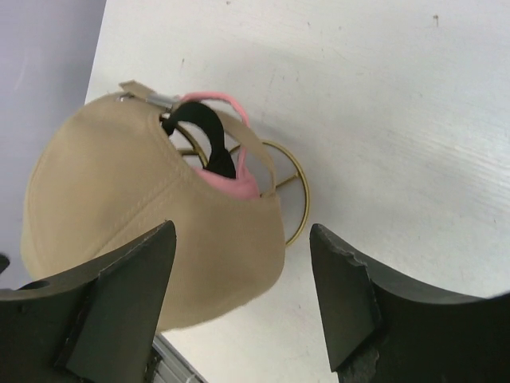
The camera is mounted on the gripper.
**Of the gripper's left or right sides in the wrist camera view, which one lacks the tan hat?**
Right.

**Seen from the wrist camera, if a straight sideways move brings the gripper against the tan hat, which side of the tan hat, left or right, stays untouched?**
Left.

